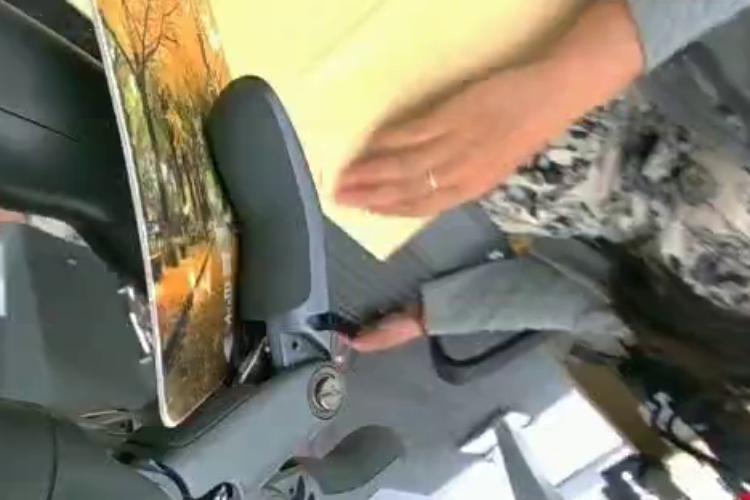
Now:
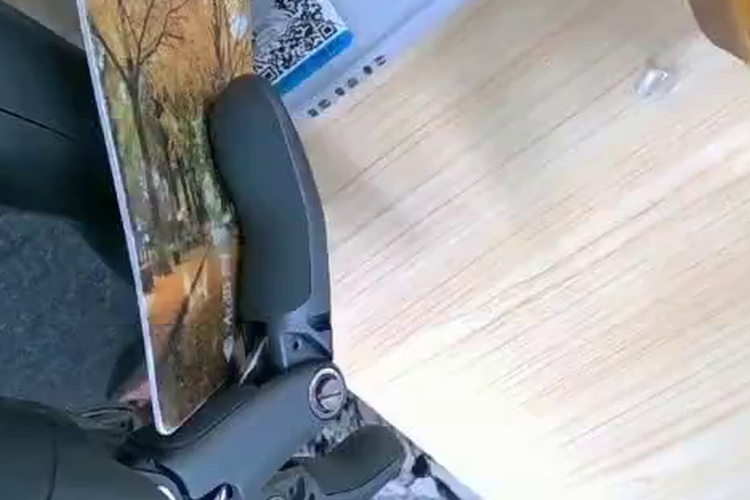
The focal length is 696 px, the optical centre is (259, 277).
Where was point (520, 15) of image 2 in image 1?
out of view
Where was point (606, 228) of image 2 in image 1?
out of view
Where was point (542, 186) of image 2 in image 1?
out of view
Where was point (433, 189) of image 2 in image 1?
out of view
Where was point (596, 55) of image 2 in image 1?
out of view
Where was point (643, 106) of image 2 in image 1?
out of view
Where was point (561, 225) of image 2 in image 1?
out of view
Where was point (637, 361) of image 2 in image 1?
out of view
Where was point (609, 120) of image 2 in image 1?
out of view
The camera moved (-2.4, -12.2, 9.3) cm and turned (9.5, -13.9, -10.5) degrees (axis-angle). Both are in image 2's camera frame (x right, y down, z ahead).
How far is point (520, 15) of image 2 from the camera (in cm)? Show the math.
Same point in image 1: out of view, so can't triangulate
Depth ≈ 17.7 cm
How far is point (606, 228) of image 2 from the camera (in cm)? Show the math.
Same point in image 1: out of view, so can't triangulate
Depth ≈ 22.5 cm
